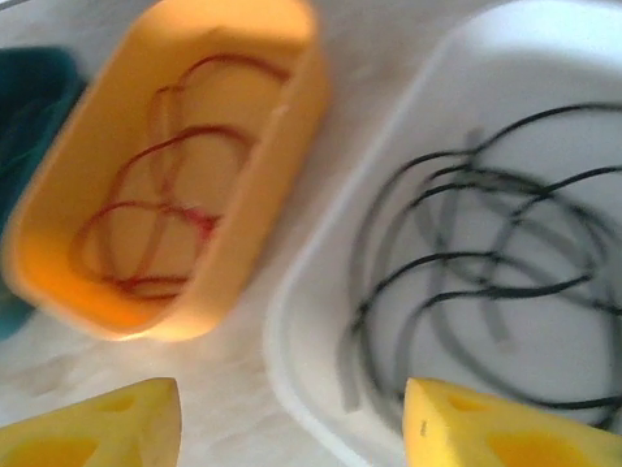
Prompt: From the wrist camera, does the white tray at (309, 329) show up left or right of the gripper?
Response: right

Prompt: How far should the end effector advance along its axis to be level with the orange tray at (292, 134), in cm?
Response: 23.4

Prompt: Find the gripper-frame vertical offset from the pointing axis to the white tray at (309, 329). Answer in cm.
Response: 9.7 down

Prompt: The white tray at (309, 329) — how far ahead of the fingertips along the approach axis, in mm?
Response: 141

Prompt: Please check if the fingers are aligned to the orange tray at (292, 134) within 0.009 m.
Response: No

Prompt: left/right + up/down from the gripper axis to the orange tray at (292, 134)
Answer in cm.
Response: 0.2 right and 2.2 down

